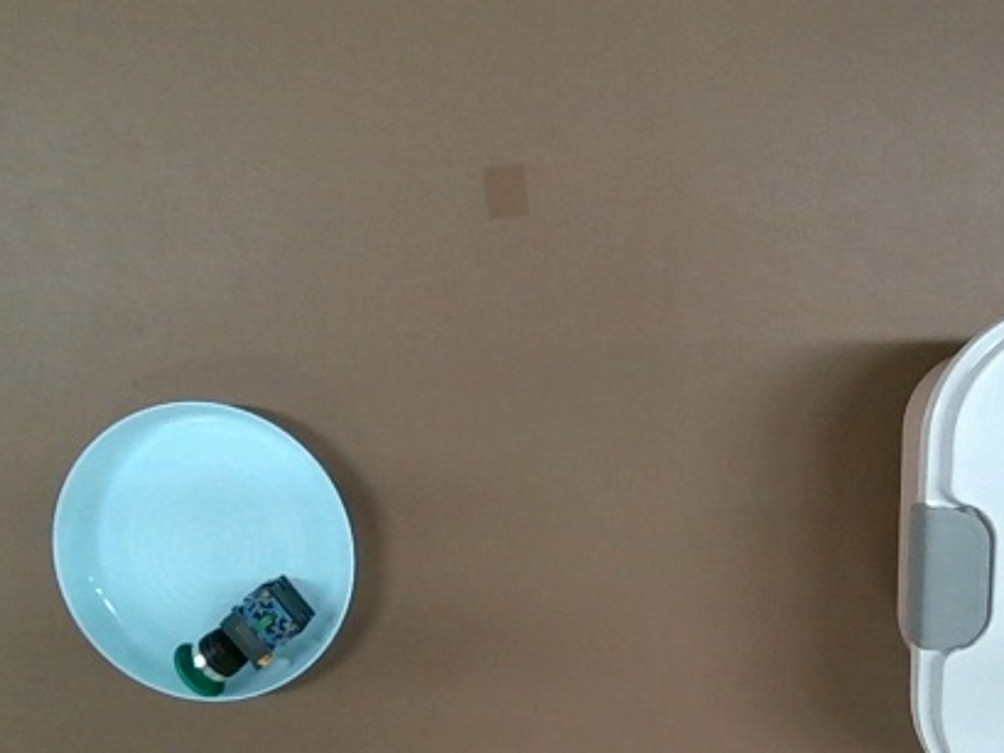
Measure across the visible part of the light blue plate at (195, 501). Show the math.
Physical size ≈ 18.6 cm
Edges: (55, 551), (354, 551)
Size in pixels = 354 - 55 = 299 px
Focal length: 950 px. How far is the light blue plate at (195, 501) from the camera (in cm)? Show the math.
Distance from the camera = focal length * physical size / size in pixels = 950 * 18.6 / 299 = 59.1 cm
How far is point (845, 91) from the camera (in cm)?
53.1
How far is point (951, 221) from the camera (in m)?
0.540
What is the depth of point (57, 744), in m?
0.613
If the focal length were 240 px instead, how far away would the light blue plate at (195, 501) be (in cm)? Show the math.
Distance from the camera = focal length * physical size / size in pixels = 240 * 18.6 / 299 = 14.9 cm
